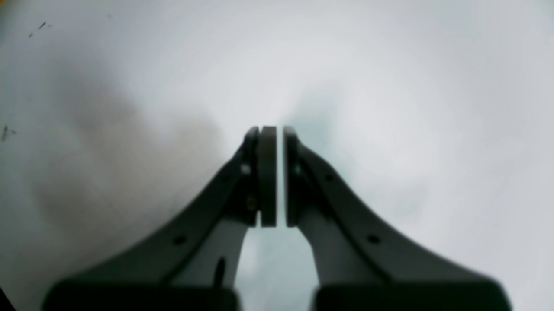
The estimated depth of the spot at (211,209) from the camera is 6.9 centimeters.
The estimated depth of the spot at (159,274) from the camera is 4.8 centimeters.
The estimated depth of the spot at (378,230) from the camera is 6.0 centimeters.
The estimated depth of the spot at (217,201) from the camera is 7.2 centimeters.
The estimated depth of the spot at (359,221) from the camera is 6.3 centimeters.
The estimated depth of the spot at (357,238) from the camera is 5.8 centimeters.
